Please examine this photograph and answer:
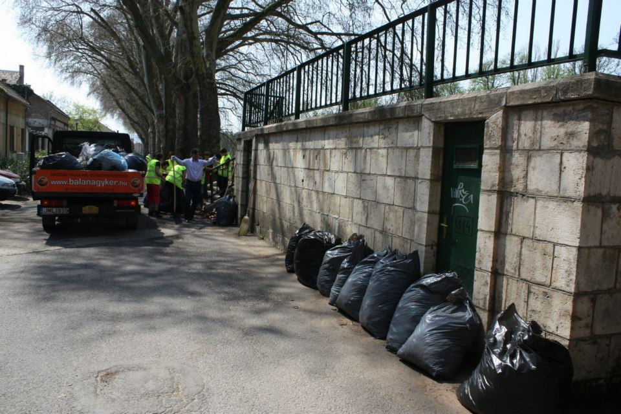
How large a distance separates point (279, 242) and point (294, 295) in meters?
2.92

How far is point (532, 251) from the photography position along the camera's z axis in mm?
3645

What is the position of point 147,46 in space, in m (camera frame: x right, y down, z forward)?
(-5.92, -5.81, 18.27)

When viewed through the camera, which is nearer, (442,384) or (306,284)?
(442,384)

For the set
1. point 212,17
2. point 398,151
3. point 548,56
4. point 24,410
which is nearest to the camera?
point 24,410

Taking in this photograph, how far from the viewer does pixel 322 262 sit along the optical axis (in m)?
6.16

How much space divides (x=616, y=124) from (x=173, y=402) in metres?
3.47

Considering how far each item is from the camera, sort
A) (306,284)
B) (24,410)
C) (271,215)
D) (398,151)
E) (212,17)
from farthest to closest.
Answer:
(212,17)
(271,215)
(306,284)
(398,151)
(24,410)

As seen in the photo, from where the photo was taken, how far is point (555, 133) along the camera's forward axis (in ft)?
11.4

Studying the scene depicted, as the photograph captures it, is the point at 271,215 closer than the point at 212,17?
Yes

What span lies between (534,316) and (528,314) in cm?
5

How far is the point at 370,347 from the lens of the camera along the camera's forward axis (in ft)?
14.8

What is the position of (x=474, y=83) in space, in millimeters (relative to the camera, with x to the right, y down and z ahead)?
(2158, -1631, 6629)

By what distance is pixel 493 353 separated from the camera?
3229 millimetres

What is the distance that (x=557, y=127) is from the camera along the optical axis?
345 centimetres

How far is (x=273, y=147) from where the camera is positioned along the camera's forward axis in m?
9.61

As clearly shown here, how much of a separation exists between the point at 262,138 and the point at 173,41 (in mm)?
16236

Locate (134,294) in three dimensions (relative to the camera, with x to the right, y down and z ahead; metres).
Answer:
(-2.06, 1.02, 5.89)

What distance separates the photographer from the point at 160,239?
9836 mm

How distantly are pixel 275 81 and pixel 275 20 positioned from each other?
11.6 meters

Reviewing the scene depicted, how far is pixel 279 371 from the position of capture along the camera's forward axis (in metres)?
3.93

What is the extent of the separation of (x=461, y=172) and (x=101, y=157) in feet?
24.8

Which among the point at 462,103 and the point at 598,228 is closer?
the point at 598,228
